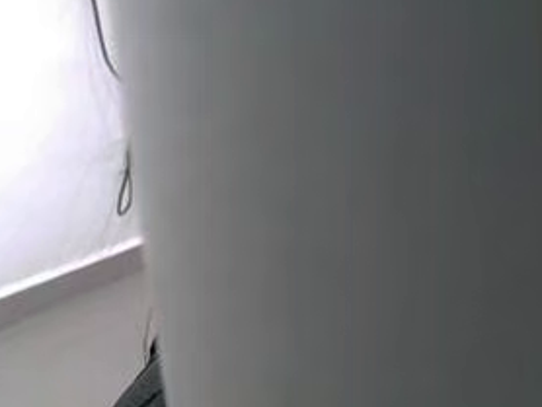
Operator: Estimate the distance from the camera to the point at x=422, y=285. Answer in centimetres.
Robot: About 5.3 cm.
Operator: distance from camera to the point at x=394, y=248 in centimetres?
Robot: About 5.3 cm.
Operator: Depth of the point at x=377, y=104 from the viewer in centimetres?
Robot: About 5.2 cm.
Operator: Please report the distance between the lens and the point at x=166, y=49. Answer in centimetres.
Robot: About 5.7 cm.
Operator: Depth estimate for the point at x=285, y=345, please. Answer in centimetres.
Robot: About 5.7 cm.
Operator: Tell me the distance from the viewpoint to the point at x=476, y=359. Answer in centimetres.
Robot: About 5.3 cm.
